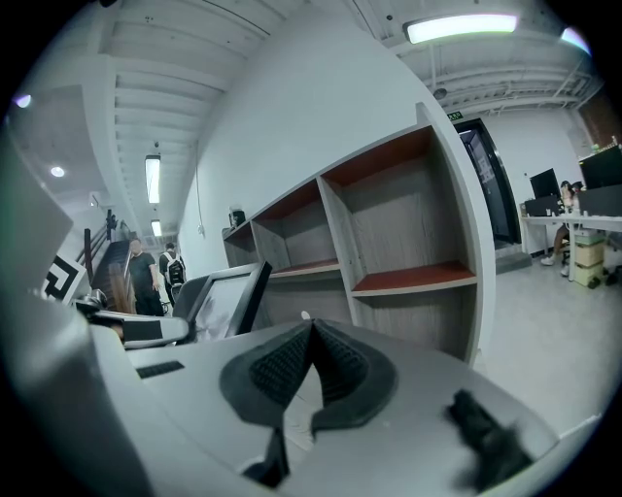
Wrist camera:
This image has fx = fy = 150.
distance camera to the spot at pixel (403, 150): 9.9 in.
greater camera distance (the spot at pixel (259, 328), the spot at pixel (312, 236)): The spot at pixel (259, 328).
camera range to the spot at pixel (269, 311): 29.7 in.
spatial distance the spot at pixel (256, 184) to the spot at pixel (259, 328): 29.8 in.
